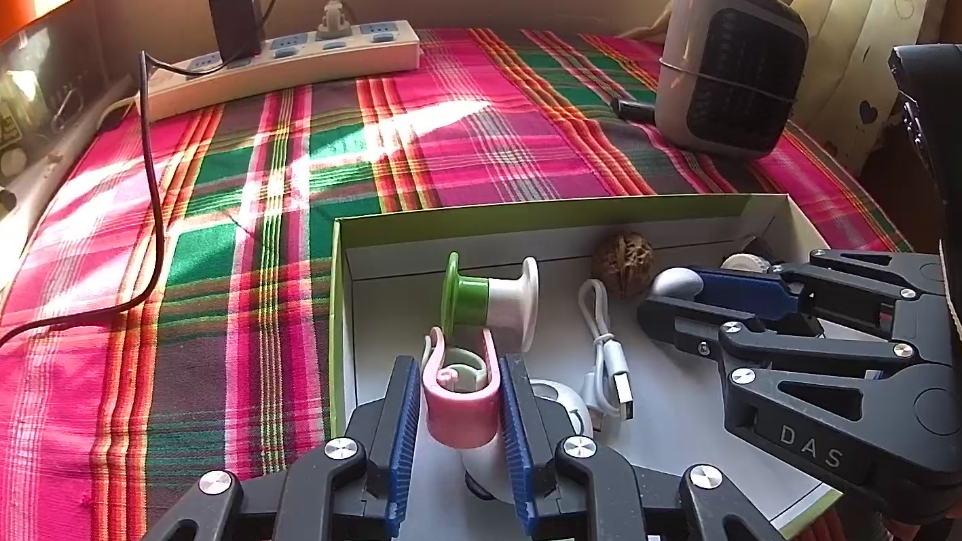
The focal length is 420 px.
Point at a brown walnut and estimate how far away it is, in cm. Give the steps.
Location: (623, 266)
Edge pixels: (622, 231), (622, 299)
Span in pixels = 299 − 231 = 68 px
True span ≈ 2.8 cm
Distance from the camera = focal length × true span ÷ span in pixels = 420 × 2.8 ÷ 68 = 17.3 cm
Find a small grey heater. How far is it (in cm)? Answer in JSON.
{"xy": [728, 66], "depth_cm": 21.0}
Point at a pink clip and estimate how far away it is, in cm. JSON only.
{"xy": [461, 405], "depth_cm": 10.2}
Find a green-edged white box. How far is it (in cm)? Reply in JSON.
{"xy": [525, 208], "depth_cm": 16.0}
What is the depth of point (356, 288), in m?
0.17
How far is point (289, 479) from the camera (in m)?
0.07
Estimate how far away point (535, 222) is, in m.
0.17
